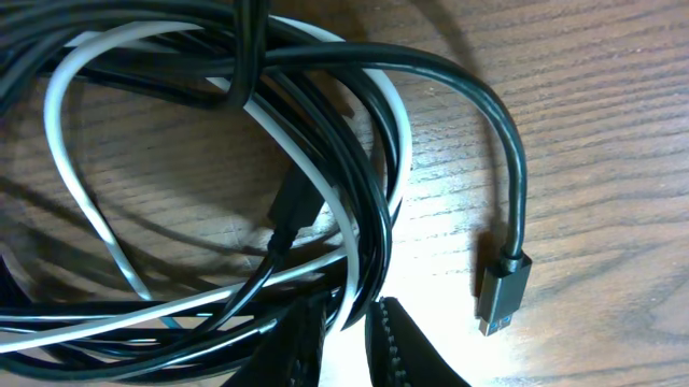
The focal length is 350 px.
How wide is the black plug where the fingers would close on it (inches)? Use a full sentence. The black plug measures 0.6 inches across.
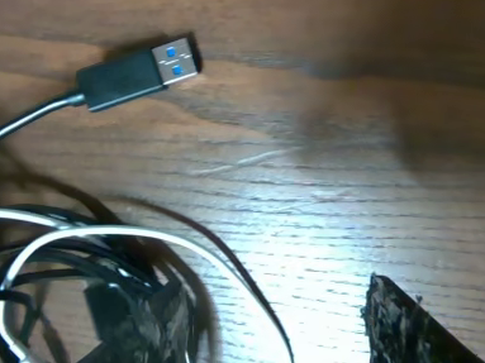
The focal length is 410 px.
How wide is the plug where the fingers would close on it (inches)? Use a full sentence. The plug measures 0.6 inches across.
